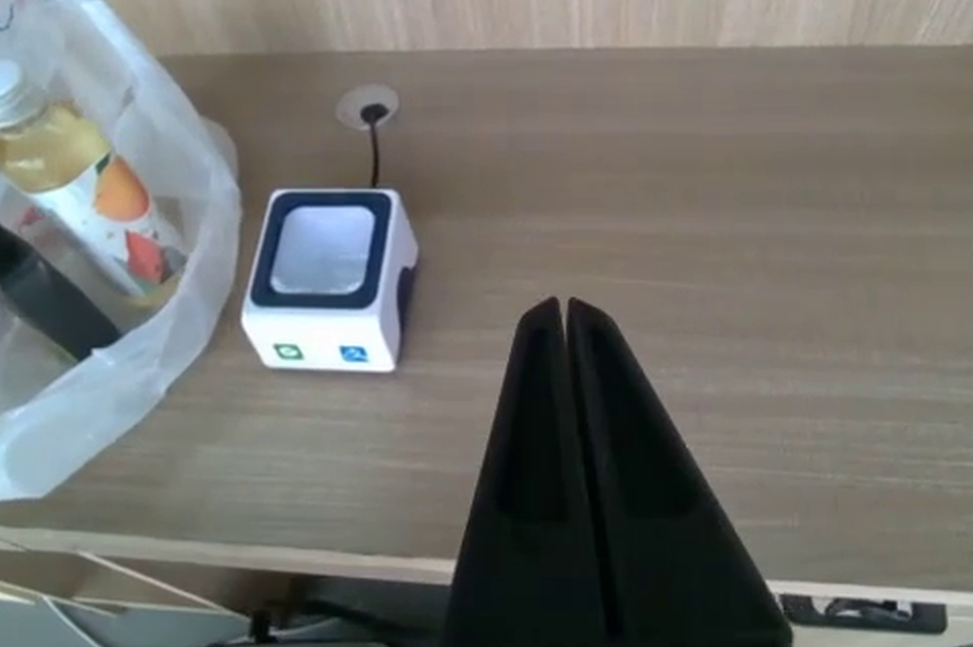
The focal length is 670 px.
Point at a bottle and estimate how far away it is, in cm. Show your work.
Location: (47, 147)
Edge pixels: (43, 208), (109, 141)
Span in pixels = sqrt((109 - 43)**2 + (208 - 141)**2) = 94 px
Real span ~ 5.9 cm
Depth = focal length * real span / span in pixels = 670 * 5.9 / 94 = 42.1 cm
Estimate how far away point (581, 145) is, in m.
0.555
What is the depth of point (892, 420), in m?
0.422
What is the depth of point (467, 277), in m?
0.491
